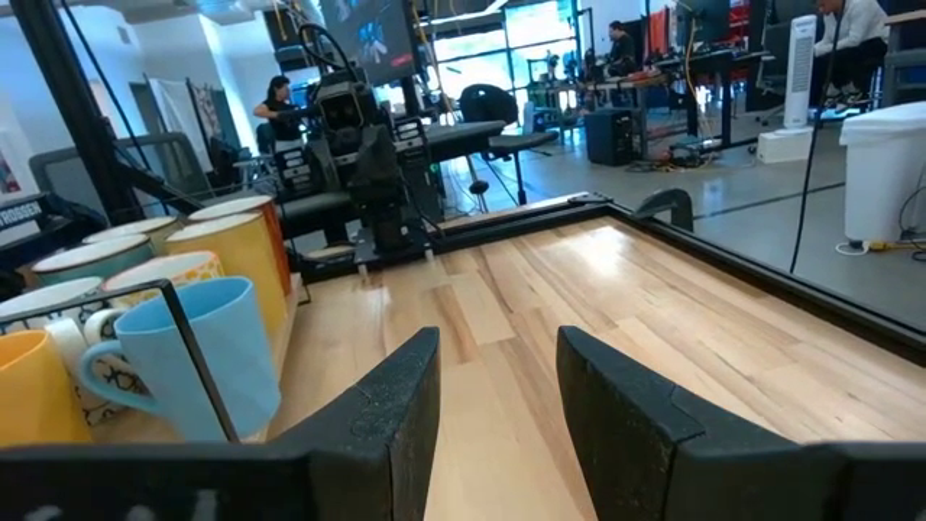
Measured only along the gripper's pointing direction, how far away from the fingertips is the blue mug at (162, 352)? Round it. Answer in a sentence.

The approach-axis offset between the TCP and the blue mug at (162, 352) is 0.15 m.

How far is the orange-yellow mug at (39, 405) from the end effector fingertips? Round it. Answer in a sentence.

From the end effector fingertips to the orange-yellow mug at (39, 405) it is 0.34 m.

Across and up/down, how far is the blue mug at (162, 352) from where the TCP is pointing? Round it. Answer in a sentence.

The planar move that aligns the end effector with the blue mug at (162, 352) is 0.19 m left and 0.09 m down.

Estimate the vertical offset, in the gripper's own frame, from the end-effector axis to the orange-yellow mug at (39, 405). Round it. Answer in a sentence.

The up/down offset of the orange-yellow mug at (39, 405) from the tool axis, in gripper coordinates, is 0.13 m down.

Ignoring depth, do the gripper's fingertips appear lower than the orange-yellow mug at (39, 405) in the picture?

No.

